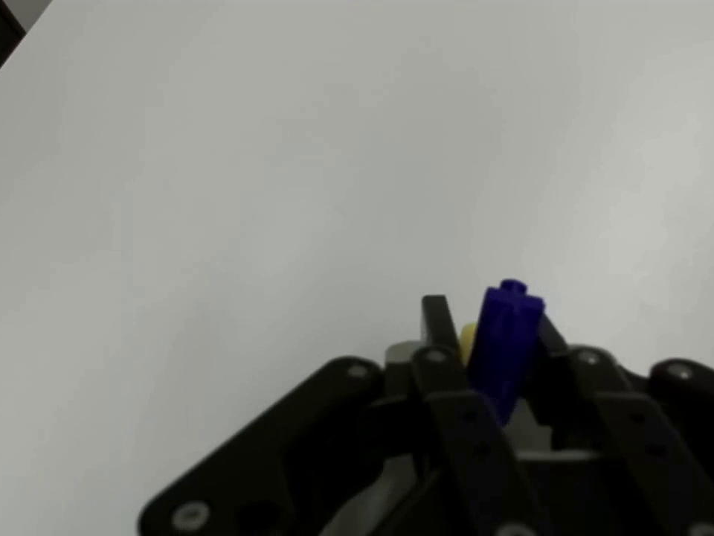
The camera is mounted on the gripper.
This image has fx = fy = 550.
[request] For this image, is the camera closer to the spot at <686, 164> or not, when compared with the spot at <179, 83>?
[reply] yep
[request] For this image, is the camera closer to the spot at <192, 319> or not, when compared with the spot at <45, 93>?
[reply] yep
[request] For this image, is the camera closer to the spot at <621, 288> or not, when compared with the spot at <151, 246>?
[reply] yep
[request] Depth of the spot at <512, 219> from the viewer (millimeters)?
[reply] I'd say 294 millimetres.
[request] Could you work out the distance between the spot at <45, 93> and the spot at <192, 319> (millimeters)?
[reply] Roughly 214 millimetres in a straight line.
